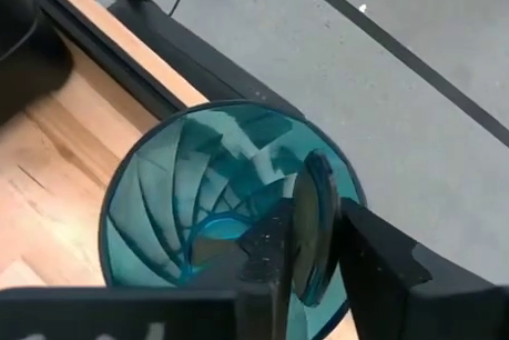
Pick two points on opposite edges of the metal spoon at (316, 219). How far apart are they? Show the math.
Actual size ≈ 4.5 cm
Endpoints: (316, 150), (316, 306)
Size in the image = 306 - 150 = 156 px
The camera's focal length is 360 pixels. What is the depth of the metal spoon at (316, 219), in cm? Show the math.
Distance from the camera = focal length × actual size / size in the image = 360 × 4.5 / 156 = 10.4 cm
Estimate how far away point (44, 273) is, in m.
0.246
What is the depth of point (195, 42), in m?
0.752
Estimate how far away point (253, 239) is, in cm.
7.6
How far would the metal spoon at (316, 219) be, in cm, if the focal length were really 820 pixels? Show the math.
Distance from the camera = focal length × actual size / size in the image = 820 × 4.5 / 156 = 23.7 cm
